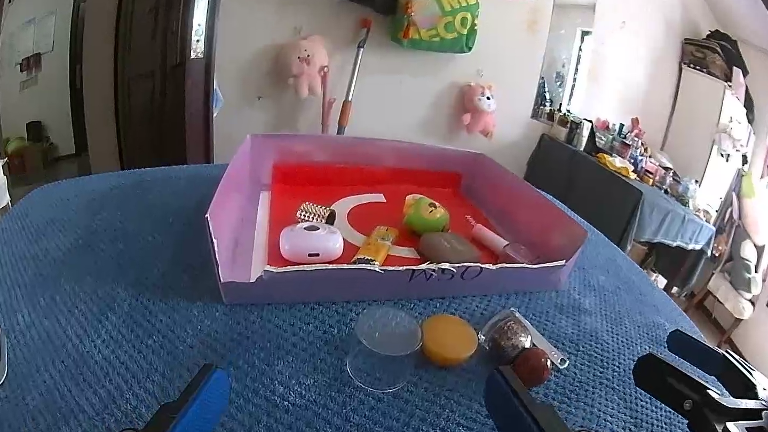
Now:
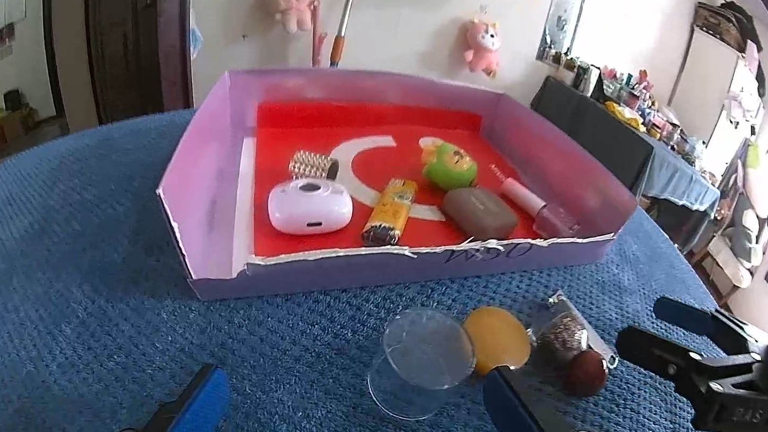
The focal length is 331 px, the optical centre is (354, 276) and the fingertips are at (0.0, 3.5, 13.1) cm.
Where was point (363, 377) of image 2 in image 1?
[343, 360]
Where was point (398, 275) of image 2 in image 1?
[374, 292]
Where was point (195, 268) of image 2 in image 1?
[223, 275]
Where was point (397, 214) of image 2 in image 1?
[378, 251]
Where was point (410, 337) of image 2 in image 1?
[375, 324]
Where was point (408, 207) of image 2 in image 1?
[388, 247]
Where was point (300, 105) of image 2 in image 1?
[308, 166]
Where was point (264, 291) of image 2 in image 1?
[274, 299]
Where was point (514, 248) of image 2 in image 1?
[466, 270]
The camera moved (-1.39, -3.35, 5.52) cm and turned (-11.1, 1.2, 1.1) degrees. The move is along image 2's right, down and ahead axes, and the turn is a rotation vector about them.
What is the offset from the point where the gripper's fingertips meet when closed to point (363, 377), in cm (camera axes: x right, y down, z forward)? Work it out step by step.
Match in image 1: (343, 360)
Lens distortion: small
Corrected for the turn = (343, 360) rotated by (11.1, -1.2, -1.1) degrees = (337, 294)
Disparity in y = 294 - 377 = -83 px
Pixels from centre = 294 - 276 = 18 px
Depth = (focal length · move down - pixels from centre · move ahead) / disparity = (331 · (-3.35) - 18 · 5.52) / (-83) = (-1108.85 - 99.36) / (-83) = -1208.21 / (-83) = 14.6 cm
Right of the camera = (x - centre x) · depth / focal length = (363 - 354) · 14.6 / 331 = 0.4 cm
Down from the camera = (y - centre y) · depth / focal length = (377 - 276) · 14.6 / 331 = 4.5 cm
Offset = (right, down, depth) - fingertips = (0.4, 4.5, 14.6) - (0.0, 3.5, 13.1) = (0.4, 1.0, 1.5) cm
Between the fingers? maybe
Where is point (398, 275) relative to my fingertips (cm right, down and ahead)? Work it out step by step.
Match in image 1: (374, 292)
Lens distortion: small
Corrected for the turn = (374, 292) rotated by (11.1, -1.2, -1.1) degrees = (367, 227)
Disparity in y = 227 - 275 = -48 px
Pixels from centre = 227 - 276 = -49 px
Depth = (focal length · move down - pixels from centre · move ahead) / disparity = (331 · (-3.35) - (-49) · 5.52) / (-48) = (-1108.85 - (-270.48)) / (-48) = -838.37 / (-48) = 17.5 cm
Right of the camera = (x - centre x) · depth / focal length = (398 - 354) · 17.5 / 331 = 2.3 cm
Down from the camera = (y - centre y) · depth / focal length = (275 - 276) · 17.5 / 331 = -0.1 cm
Offset = (right, down, depth) - fingertips = (2.3, -0.1, 17.5) - (0.0, 3.5, 13.1) = (2.3, -3.6, 4.4) cm
Between the fingers? no
